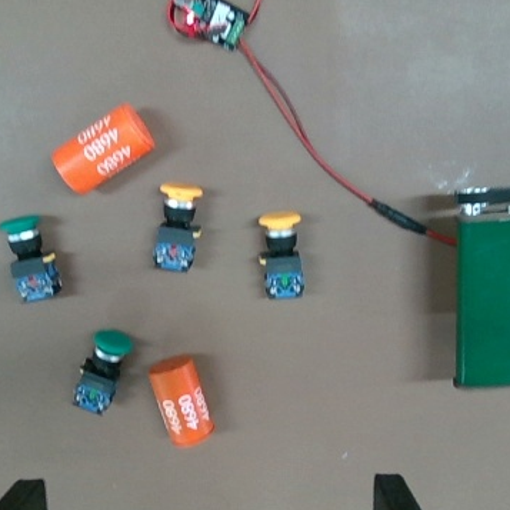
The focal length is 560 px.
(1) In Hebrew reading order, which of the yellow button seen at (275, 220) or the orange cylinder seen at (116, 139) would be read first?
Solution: the yellow button
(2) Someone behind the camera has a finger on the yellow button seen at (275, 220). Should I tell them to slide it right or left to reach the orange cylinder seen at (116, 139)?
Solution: left
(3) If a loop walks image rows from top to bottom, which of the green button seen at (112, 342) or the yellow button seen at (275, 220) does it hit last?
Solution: the green button
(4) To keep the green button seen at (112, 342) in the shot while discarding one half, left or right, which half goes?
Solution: right
